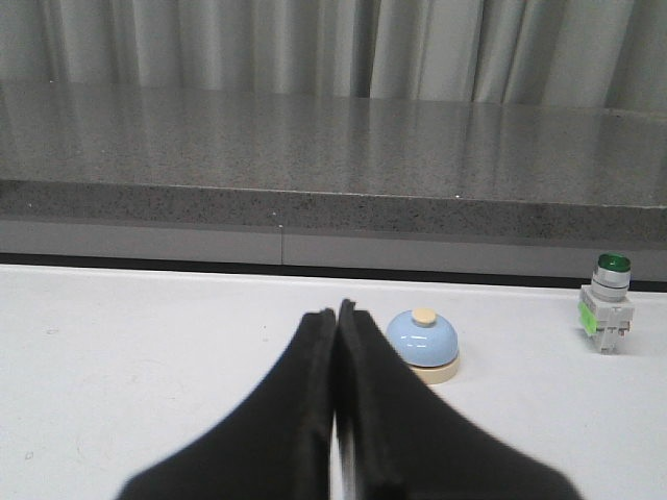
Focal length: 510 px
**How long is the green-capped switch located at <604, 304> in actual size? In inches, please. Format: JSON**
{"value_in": 3.5}

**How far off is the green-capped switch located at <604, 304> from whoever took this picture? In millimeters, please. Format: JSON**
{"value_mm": 421}

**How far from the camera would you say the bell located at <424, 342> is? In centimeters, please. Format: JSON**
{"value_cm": 39.5}

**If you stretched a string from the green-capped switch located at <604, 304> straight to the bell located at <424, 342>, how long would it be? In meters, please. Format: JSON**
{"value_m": 0.156}

